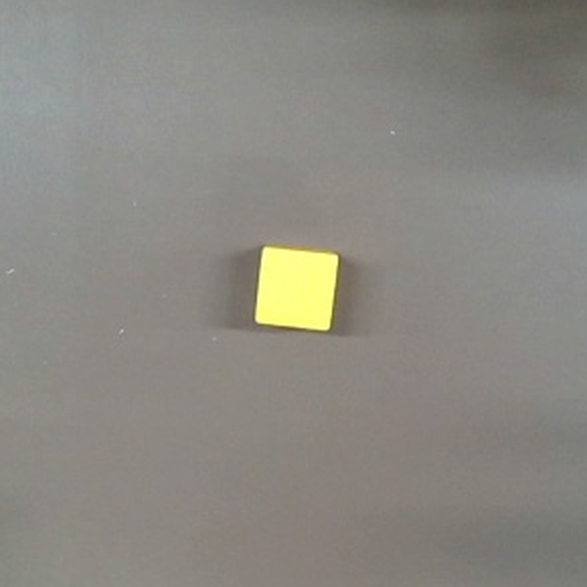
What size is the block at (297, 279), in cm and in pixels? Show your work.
Real size ≈ 5.0 cm
Endpoints: (292, 326), (301, 250)
Size in the image = sqrt((301 - 292)^2 + (326 - 250)^2) = 77 px
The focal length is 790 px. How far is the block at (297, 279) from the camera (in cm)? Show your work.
Distance = focal length * real size / size in the image = 790 * 5.0 / 77 = 51.3 cm
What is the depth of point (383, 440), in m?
0.58
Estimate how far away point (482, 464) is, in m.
0.58
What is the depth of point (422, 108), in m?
0.53
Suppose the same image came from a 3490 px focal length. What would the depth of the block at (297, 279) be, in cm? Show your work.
Distance = focal length * real size / size in the image = 3490 * 5.0 / 77 = 226.6 cm
